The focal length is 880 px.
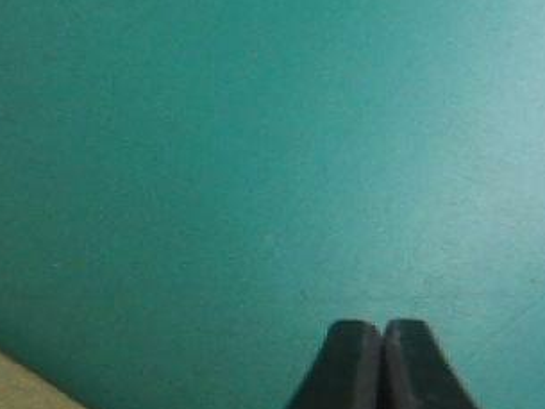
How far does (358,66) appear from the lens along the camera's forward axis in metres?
0.30

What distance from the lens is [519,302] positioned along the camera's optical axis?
279 mm

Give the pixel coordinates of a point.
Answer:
(379,331)

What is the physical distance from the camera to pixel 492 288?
11.12 inches

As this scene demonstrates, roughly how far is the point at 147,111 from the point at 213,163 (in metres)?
0.03

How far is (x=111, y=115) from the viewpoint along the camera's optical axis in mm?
330

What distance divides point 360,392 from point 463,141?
0.20 meters

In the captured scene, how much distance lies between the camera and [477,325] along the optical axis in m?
0.28

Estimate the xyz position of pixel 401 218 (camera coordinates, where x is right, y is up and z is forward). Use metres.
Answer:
(0.043, -0.005, 0.294)

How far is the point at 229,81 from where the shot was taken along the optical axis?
0.32 meters

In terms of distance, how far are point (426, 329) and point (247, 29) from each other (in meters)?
0.22

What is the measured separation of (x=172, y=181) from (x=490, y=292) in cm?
11.8

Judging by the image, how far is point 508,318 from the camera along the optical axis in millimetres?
280

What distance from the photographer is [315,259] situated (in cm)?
30.2

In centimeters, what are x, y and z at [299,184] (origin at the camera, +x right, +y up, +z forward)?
(0.9, 0.7, 30.6)
